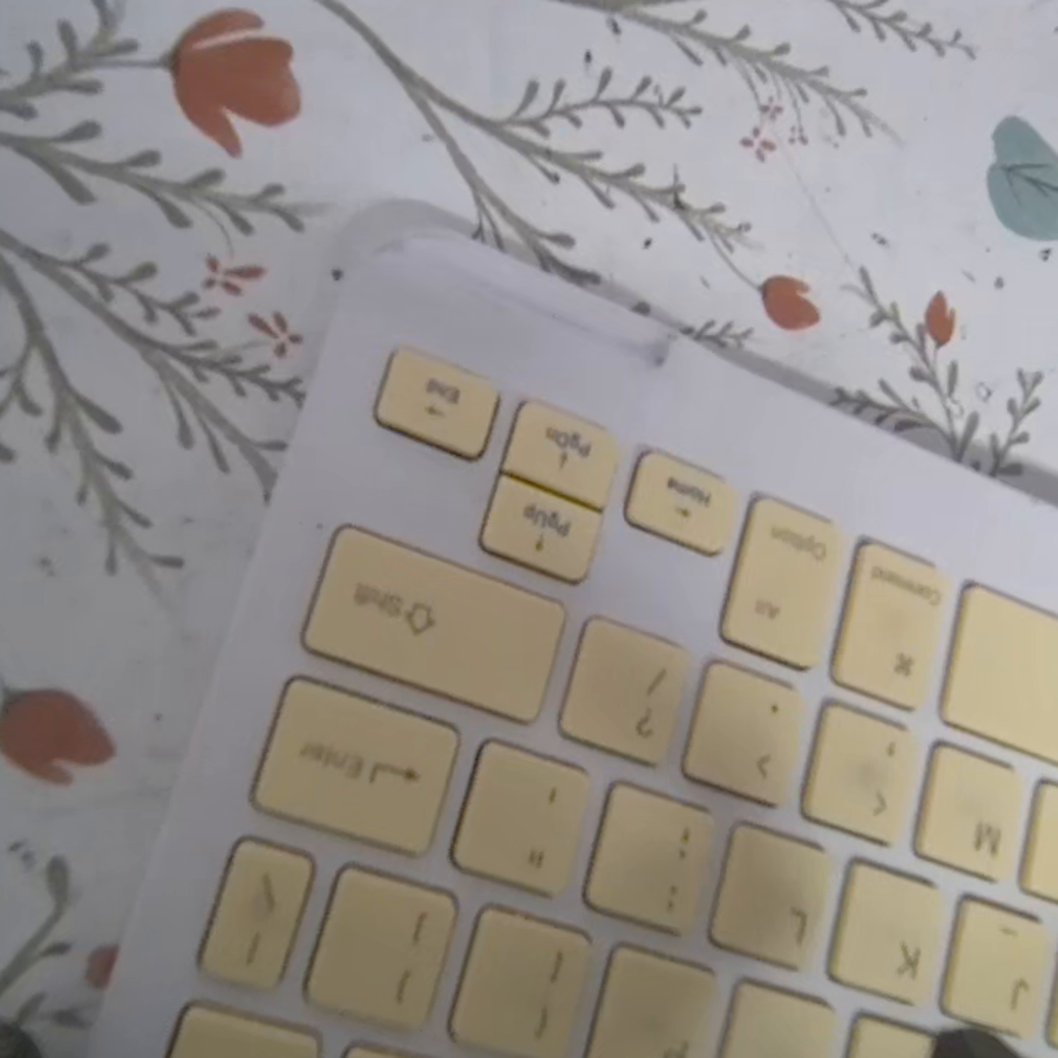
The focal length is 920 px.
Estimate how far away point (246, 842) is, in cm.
9.2
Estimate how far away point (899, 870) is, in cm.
11.2
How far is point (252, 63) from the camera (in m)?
0.106
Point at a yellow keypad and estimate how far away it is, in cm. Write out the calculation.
Pixel: (629, 672)
Edges: (571, 676), (679, 706)
Span in pixels = √((679 − 571)² + (706 − 676)²) = 112 px
True span ≈ 1.3 cm
Depth = focal length × true span / span in pixels = 920 × 1.3 / 112 = 10.7 cm
